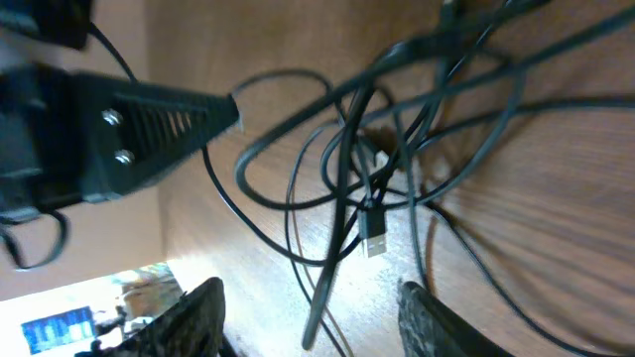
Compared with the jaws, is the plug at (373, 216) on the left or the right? Right
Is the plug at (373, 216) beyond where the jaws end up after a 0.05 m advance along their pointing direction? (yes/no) Yes
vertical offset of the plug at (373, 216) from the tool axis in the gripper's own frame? Down by 0.020 m
